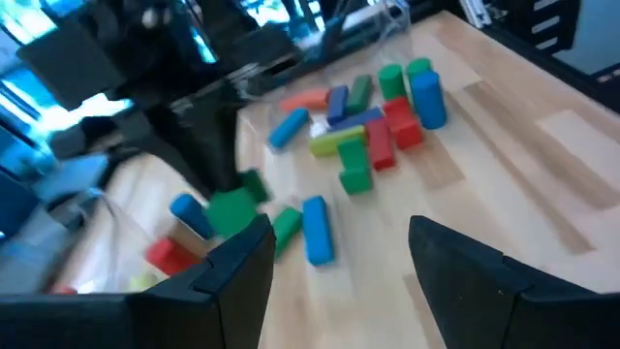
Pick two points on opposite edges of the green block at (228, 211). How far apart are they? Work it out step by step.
Physical size ≈ 3.5 cm
Endpoints: (209, 222), (252, 198)
Size in the image = √((252 - 209)² + (222 - 198)²) = 49 px
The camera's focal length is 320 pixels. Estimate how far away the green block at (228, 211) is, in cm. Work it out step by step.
Depth = focal length · physical size / size in the image = 320 · 3.5 / 49 = 22.9 cm
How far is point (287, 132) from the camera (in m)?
0.462
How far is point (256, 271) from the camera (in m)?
0.081
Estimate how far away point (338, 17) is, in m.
0.537
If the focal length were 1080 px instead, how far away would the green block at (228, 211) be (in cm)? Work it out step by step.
Depth = focal length · physical size / size in the image = 1080 · 3.5 / 49 = 77.1 cm
